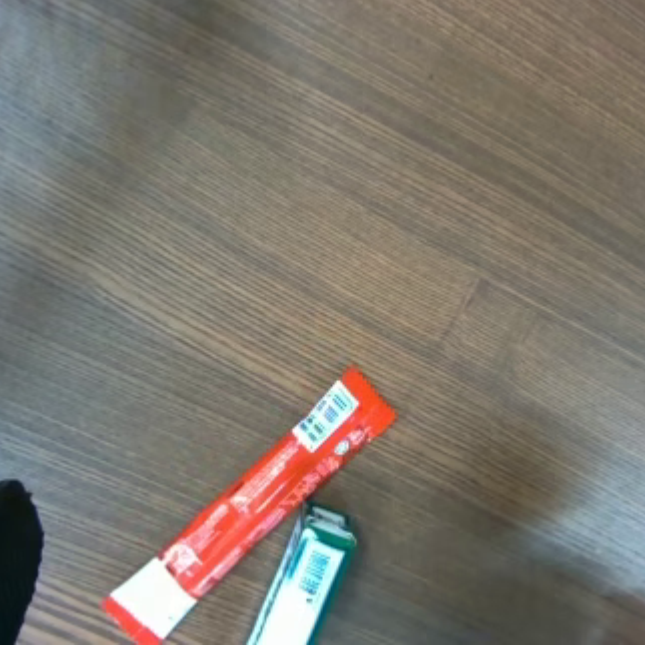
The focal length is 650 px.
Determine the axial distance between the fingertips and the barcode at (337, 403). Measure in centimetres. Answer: 18.4 cm more.
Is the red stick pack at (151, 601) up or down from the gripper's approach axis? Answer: It's down in the gripper's frame.
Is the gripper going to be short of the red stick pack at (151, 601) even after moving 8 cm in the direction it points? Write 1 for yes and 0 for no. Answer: 1
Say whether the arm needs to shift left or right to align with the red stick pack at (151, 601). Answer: Left, no doubt.
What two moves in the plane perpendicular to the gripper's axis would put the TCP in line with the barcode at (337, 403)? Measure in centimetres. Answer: Move the gripper 1.2 cm left and 11.5 cm down.
